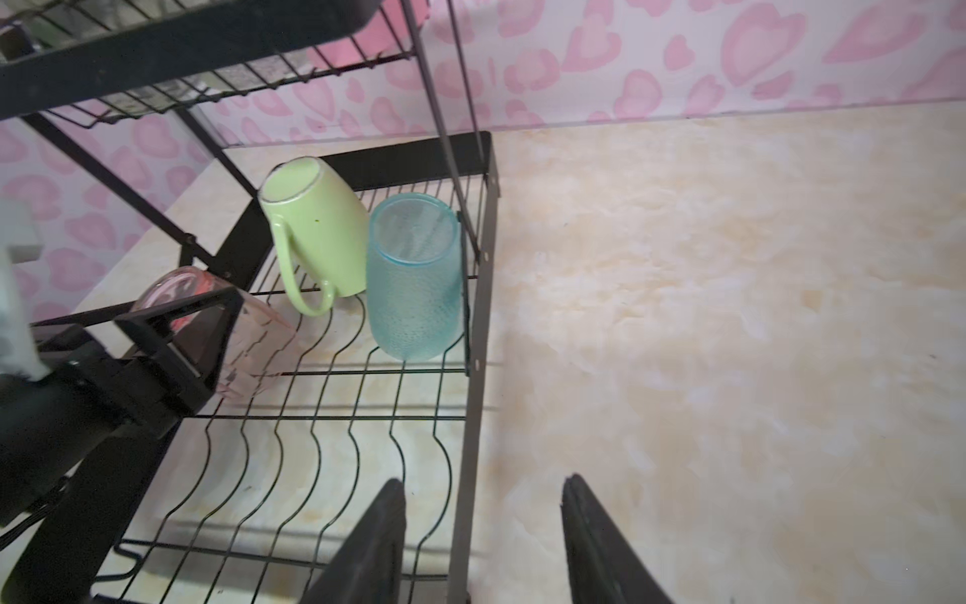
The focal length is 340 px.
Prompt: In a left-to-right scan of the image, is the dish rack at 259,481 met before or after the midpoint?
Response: before

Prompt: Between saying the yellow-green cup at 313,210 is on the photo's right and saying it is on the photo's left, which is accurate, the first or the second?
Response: the second

